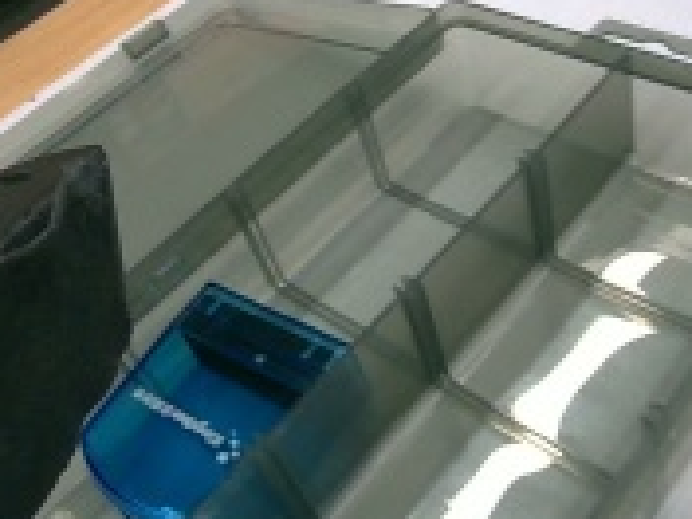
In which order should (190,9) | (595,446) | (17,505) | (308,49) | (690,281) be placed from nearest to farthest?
(17,505), (595,446), (690,281), (308,49), (190,9)

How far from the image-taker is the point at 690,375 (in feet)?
0.525

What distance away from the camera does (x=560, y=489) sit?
0.195 meters

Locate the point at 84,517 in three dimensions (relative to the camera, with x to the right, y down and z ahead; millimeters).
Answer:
(-65, 65, 222)

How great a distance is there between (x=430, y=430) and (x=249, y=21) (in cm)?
21.5

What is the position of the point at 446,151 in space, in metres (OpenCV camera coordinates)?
(0.034, -0.036, 0.279)

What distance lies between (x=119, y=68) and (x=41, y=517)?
0.199 metres

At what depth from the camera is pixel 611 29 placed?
0.247 meters

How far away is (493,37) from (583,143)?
4.9cm

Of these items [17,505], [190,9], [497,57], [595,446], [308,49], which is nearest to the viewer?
[17,505]

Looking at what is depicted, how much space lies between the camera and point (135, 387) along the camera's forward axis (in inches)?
8.64

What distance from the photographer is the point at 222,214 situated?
23.3 centimetres

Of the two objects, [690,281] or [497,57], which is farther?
[497,57]

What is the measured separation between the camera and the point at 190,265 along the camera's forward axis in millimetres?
230

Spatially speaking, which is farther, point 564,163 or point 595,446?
point 564,163

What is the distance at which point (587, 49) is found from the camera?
0.234 metres

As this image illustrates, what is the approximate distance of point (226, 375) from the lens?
21.8cm

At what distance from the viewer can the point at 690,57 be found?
0.232 meters

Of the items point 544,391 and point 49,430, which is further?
point 544,391

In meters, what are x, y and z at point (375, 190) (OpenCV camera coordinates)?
(0.010, -0.022, 0.272)

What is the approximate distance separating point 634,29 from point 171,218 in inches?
6.35

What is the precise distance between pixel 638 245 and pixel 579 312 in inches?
1.09

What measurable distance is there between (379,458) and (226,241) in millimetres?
72
